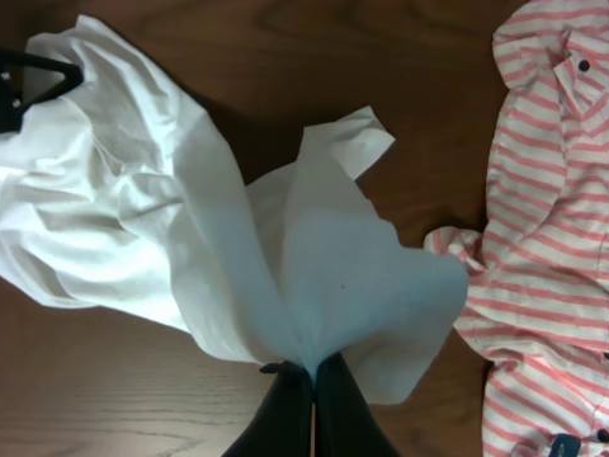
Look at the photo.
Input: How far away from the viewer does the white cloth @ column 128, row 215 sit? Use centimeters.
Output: Depth: 38.5 cm.
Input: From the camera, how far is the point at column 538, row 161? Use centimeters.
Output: Depth: 43.4 cm.
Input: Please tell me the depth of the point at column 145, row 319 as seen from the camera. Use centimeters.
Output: Its depth is about 41.7 cm.
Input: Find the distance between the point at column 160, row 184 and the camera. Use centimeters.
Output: Somewhere near 39.1 cm.
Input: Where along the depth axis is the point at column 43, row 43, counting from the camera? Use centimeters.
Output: Close to 41.5 cm.
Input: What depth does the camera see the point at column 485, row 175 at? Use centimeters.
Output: 44.9 cm, roughly.
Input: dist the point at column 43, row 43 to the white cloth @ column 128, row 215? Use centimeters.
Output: Just about 20.2 cm.
